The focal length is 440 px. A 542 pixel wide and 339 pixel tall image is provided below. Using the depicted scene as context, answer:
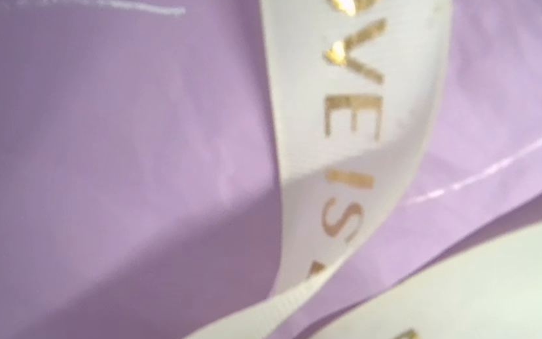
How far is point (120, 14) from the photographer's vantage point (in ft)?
0.258

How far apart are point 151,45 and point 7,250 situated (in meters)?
0.046

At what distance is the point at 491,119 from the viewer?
3.09 inches

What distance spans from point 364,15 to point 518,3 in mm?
24

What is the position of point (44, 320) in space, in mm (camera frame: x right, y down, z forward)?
(-46, 28, 82)

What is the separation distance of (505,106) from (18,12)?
8.4cm

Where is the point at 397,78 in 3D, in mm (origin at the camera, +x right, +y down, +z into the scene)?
(19, -13, 75)

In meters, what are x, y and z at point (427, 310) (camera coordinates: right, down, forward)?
(0.026, 0.023, 0.075)

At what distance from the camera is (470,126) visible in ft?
0.257

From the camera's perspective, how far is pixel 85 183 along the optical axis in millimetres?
81

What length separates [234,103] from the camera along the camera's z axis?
0.262 feet

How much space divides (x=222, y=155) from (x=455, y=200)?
0.041 m

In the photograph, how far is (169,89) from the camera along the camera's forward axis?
0.080 meters

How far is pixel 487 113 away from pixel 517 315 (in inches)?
1.25

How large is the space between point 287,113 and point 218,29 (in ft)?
0.058

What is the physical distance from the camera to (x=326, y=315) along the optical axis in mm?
81

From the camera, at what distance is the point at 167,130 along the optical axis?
8.0 centimetres

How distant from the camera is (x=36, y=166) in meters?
0.080
